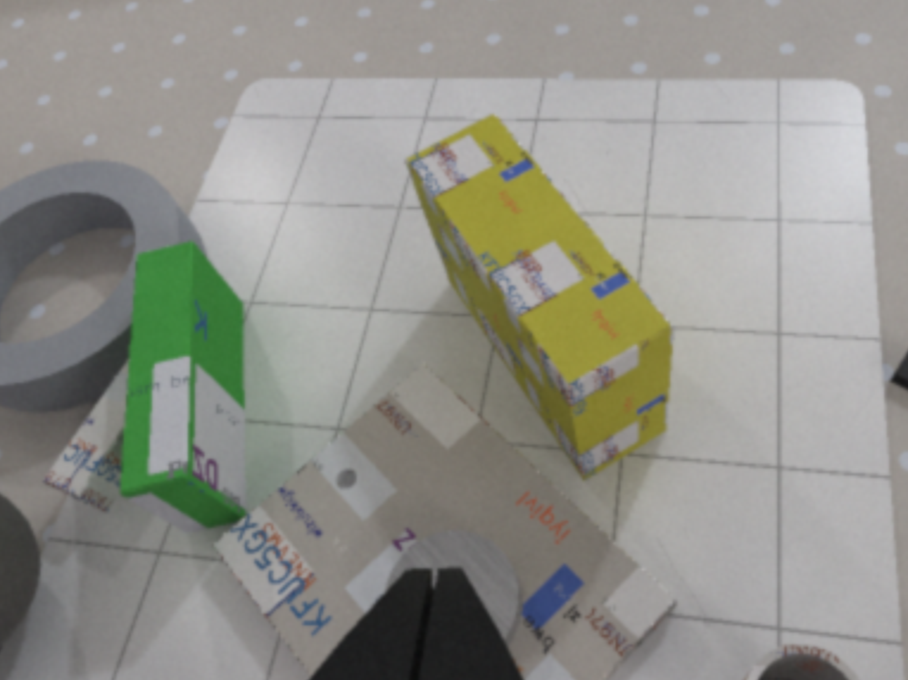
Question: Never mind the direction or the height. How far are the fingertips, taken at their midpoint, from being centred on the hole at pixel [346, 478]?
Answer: 10 cm

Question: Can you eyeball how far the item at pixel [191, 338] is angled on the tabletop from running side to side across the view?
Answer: 82 degrees

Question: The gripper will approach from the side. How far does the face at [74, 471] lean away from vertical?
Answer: 89 degrees

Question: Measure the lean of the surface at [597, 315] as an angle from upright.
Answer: 90 degrees

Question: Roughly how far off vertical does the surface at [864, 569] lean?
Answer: 90 degrees

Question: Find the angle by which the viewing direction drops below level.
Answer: 57 degrees

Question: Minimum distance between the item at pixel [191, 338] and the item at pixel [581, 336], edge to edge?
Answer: 9 cm

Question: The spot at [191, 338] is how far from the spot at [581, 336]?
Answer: 14 cm

